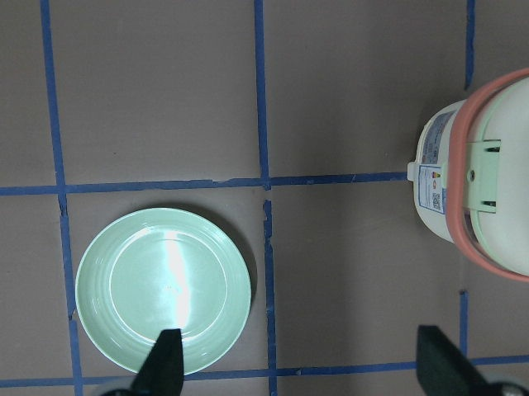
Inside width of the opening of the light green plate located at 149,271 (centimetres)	19.4 cm
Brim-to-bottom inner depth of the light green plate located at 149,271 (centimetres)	1.3 cm
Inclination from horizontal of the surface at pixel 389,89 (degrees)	0 degrees
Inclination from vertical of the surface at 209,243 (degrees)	81 degrees
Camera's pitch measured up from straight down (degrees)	6 degrees
